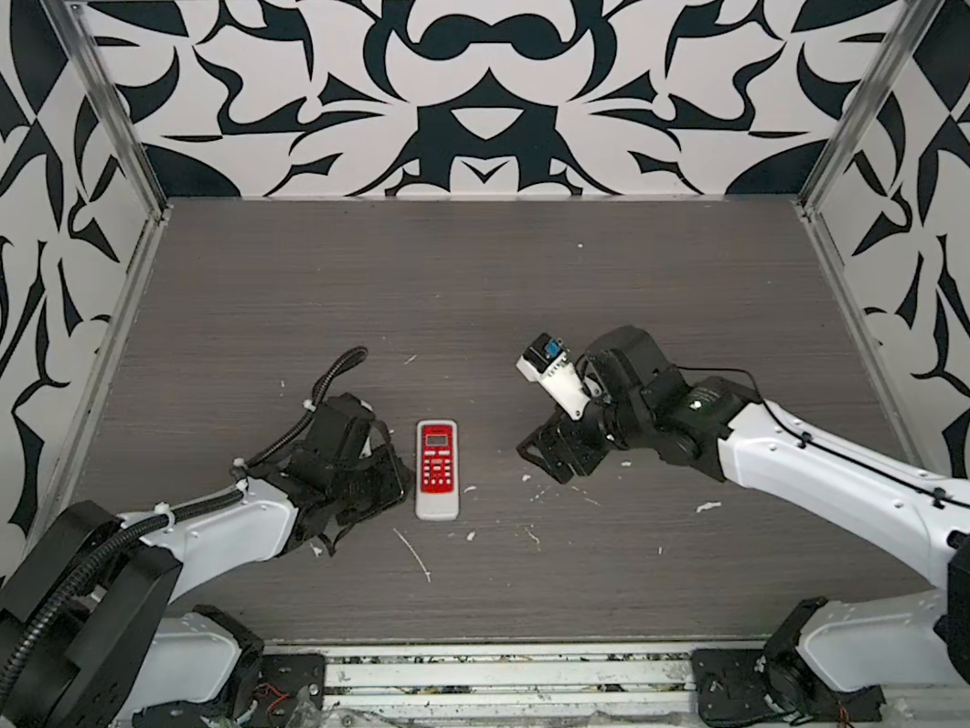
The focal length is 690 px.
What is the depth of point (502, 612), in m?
0.810
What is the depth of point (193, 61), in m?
1.055
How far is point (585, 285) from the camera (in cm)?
112.9
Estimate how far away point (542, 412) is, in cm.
75.9
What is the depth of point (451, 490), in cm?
88.9
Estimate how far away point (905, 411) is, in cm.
102.9
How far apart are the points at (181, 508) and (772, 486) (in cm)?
46.8
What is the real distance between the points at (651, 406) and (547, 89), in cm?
62.5
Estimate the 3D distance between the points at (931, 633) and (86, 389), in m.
1.060
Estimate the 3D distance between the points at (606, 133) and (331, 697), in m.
0.897
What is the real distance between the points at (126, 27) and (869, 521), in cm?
107.3
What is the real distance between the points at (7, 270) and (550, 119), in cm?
81.3
